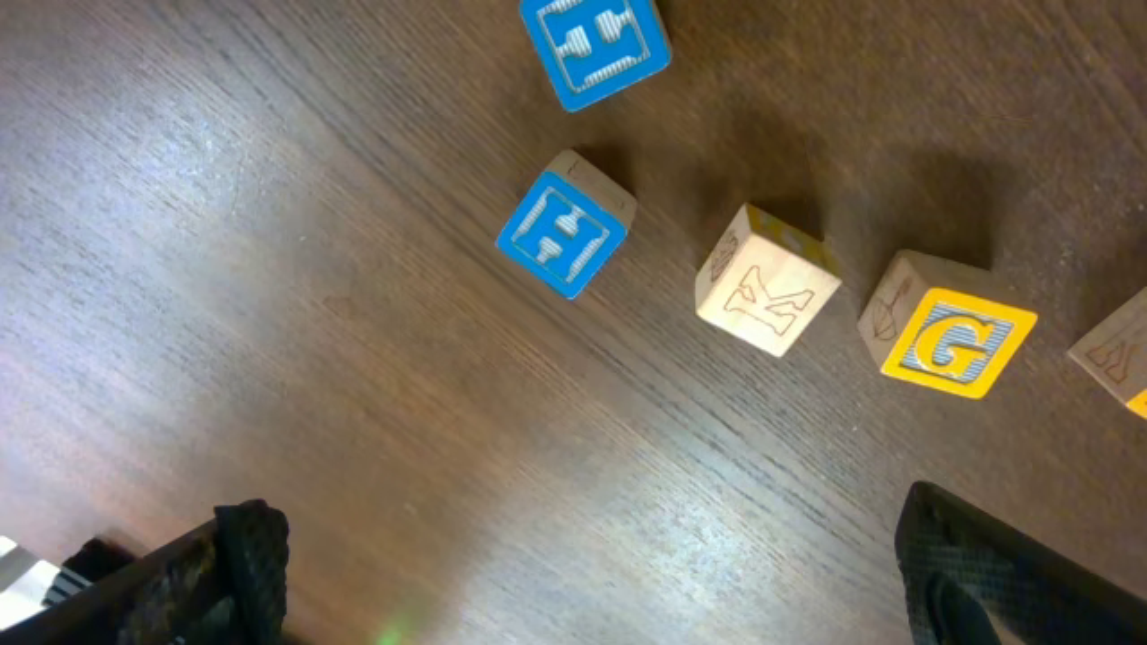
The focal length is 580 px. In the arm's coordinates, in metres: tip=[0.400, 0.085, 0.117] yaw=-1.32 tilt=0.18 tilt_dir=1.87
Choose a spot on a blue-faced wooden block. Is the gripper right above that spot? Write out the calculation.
Blue-faced wooden block: at (567, 230)
Spot straight below the gripper: (636, 264)
Offset right in the image ≈ -0.017 m
Offset up in the image ≈ 0.022 m
Image right, in the arm's axes = (cos(yaw), sin(yaw)) = (cos(-1.32), sin(-1.32)) = (0.248, -0.969)
Image up, in the arm's axes = (-sin(yaw), cos(yaw)) = (0.969, 0.248)
Move = offset right × image right + offset up × image up = -0.017 × (0.248, -0.969) + 0.022 × (0.969, 0.248) = (0.017, 0.022) m
Goal = tip + move = (0.400, 0.085) + (0.017, 0.022) = (0.417, 0.107) m
Distance to move = √(0.017² + 0.022²) = 0.028 m
Lined up (within 0.02 m)? 0.028 ≥ 0.02, so no
